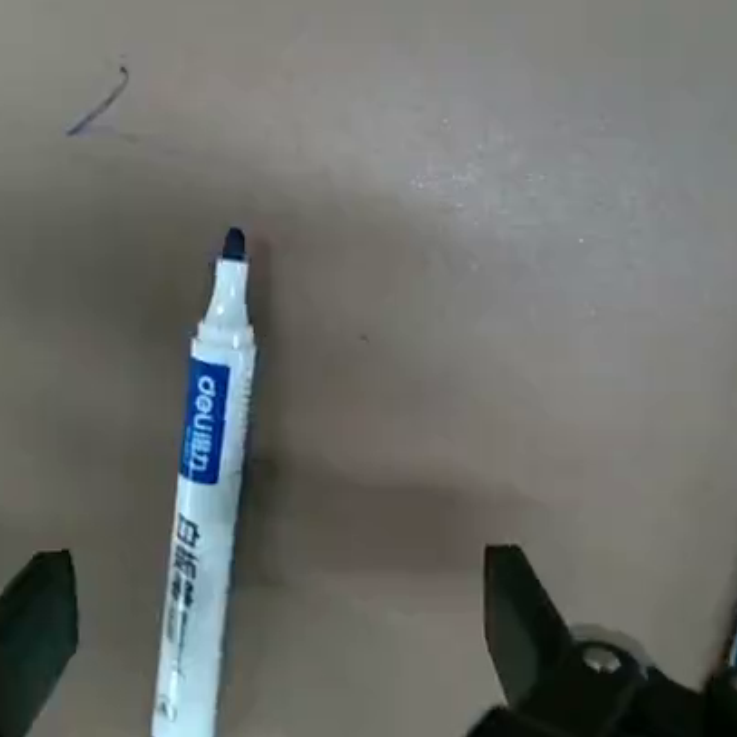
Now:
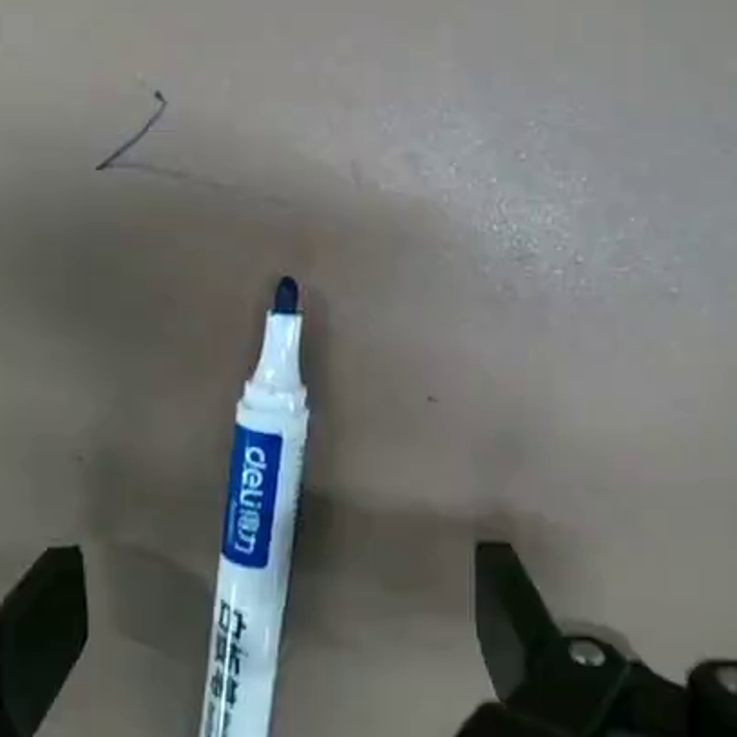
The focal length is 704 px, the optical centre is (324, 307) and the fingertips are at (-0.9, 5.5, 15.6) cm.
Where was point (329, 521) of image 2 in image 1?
[277, 473]
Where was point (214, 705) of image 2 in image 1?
[173, 607]
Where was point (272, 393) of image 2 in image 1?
[222, 329]
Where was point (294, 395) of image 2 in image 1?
[241, 331]
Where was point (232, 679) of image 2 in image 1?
[189, 583]
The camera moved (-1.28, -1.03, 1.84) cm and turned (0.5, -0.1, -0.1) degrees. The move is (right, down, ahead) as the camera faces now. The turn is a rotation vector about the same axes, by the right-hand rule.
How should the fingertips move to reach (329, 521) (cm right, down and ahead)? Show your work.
In image 1: (277, 473)
Lens distortion: small
Corrected for the turn = (277, 473) rotated by (-0.5, 0.1, 0.1) degrees = (278, 479)
Disparity in x = 278 - 329 = -51 px
Pixels from centre = 278 - 324 = -46 px
Depth = (focal length * move right - pixels from centre * move ahead) / disparity = (704 * (-1.28) - (-46) * 1.84) / (-51) = (-901.12 - (-84.64)) / (-51) = -816.48 / (-51) = 16.0 cm
Right of the camera = (x - centre x) * depth / focal length = (329 - 324) * 16.0 / 704 = 0.1 cm
Down from the camera = (y - centre y) * depth / focal length = (521 - 307) * 16.0 / 704 = 4.9 cm
From the fingertips = (right, down, depth) - fingertips = (0.1, 4.9, 16.0) - (-0.9, 5.5, 15.6) = (1.0, -0.6, 0.4) cm
Is that point where the fingertips would close? maybe
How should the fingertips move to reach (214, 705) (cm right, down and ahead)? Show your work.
In image 1: (173, 607)
Lens distortion: small
Corrected for the turn = (173, 607) rotated by (-0.5, 0.1, 0.1) degrees = (173, 614)
Disparity in y = 614 - 705 = -91 px
Pixels from centre = 614 - 307 = 307 px
Depth = (focal length * move down - pixels from centre * move ahead) / disparity = (704 * (-1.03) - 307 * 1.84) / (-91) = (-725.12 - 564.88) / (-91) = -1290 / (-91) = 14.2 cm
Right of the camera = (x - centre x) * depth / focal length = (214 - 324) * 14.2 / 704 = -2.2 cm
Down from the camera = (y - centre y) * depth / focal length = (705 - 307) * 14.2 / 704 = 8.0 cm
From the fingertips = (right, down, depth) - fingertips = (-2.2, 8.0, 14.2) - (-0.9, 5.5, 15.6) = (-1.3, 2.5, -1.4) cm
Is that point where the fingertips would close? no
